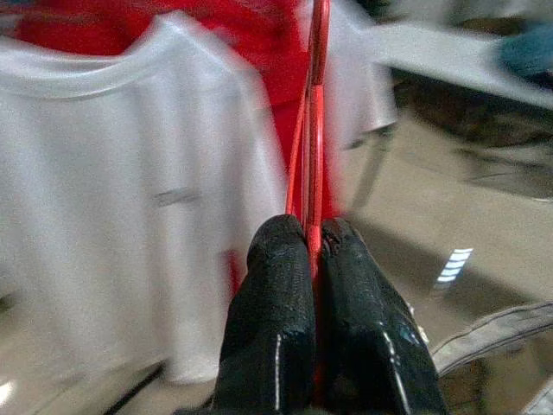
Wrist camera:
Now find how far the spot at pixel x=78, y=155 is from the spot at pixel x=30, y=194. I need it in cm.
Somewhere around 8.7 centimeters.
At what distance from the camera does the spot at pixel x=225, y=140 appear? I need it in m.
Roughly 0.389 meters.
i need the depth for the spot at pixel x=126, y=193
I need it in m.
Around 0.424 meters.
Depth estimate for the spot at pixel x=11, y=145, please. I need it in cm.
38.0 centimeters, roughly.
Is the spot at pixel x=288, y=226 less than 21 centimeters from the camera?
yes
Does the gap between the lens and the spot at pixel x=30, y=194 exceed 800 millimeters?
no
